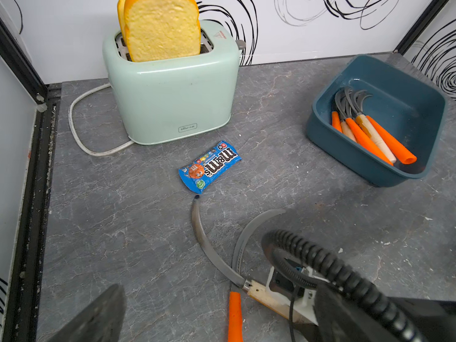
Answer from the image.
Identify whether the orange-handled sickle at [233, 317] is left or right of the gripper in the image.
right
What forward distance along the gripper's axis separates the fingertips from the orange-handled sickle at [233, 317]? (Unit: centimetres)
11.2 centimetres
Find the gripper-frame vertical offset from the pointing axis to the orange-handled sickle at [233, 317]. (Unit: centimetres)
down 21.3 centimetres
